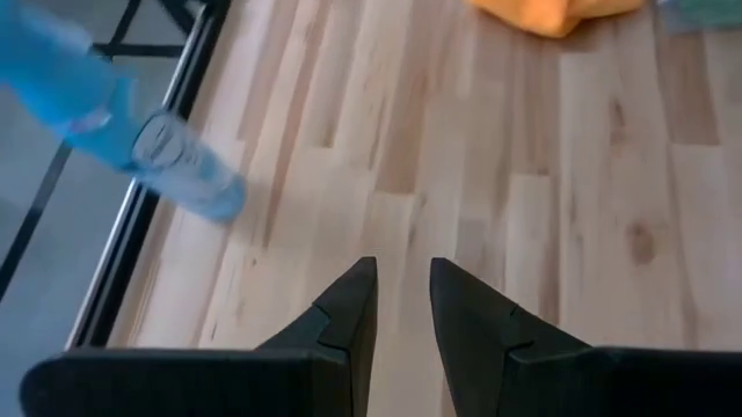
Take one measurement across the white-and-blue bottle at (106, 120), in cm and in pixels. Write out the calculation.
True size: about 5.1 cm
Endpoints: (81, 149), (133, 91)
Size in the image = sqrt((133 - 81)^2 + (149 - 91)^2) = 78 px
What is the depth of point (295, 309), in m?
0.344
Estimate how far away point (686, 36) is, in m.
0.373
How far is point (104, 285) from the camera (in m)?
0.369
